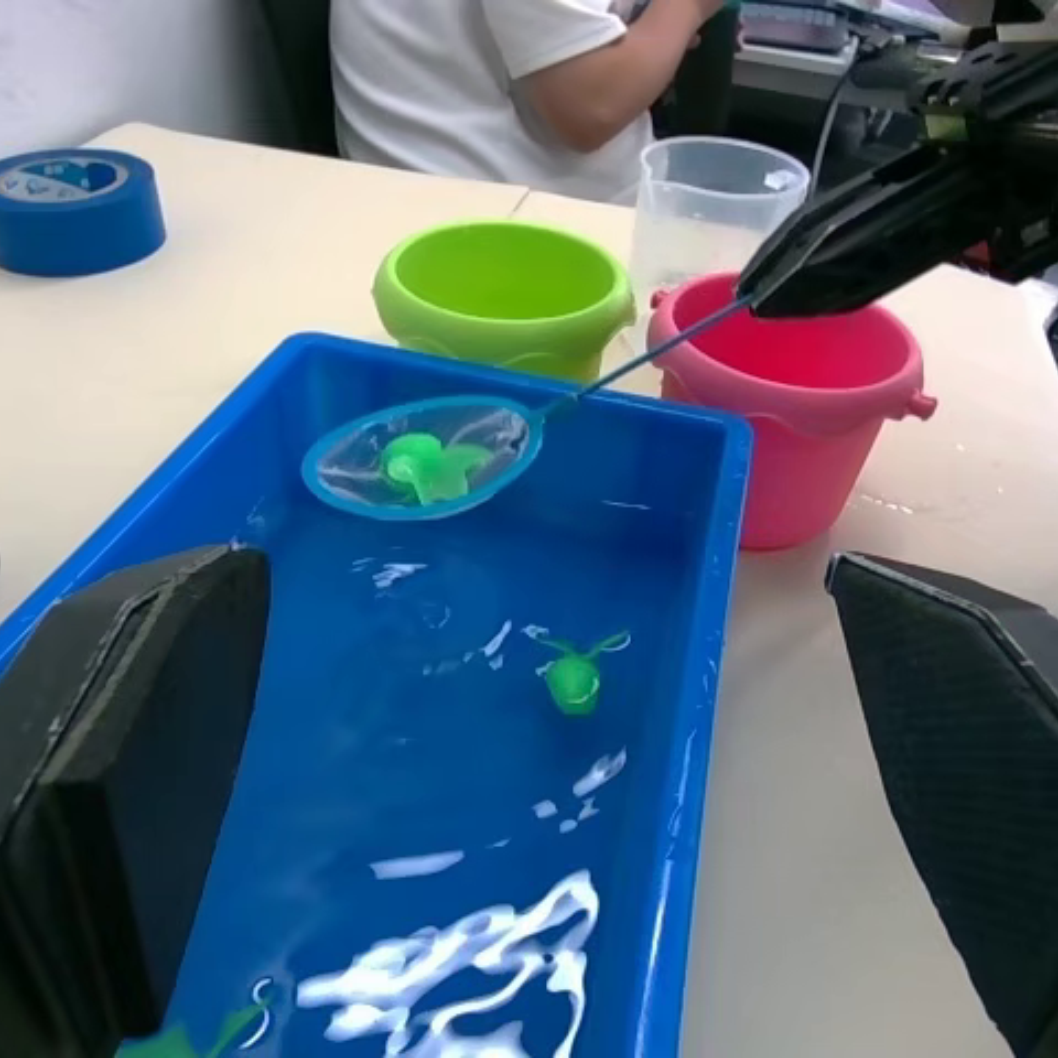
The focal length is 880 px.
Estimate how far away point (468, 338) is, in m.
0.35
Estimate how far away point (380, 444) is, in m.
0.33
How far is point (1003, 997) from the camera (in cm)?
6.8
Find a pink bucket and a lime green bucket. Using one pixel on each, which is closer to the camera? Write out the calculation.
Pink bucket: pixel (805, 395), depth ≈ 31.0 cm
Lime green bucket: pixel (501, 294), depth ≈ 44.4 cm
Depths: 31.0 < 44.4
Answer: pink bucket
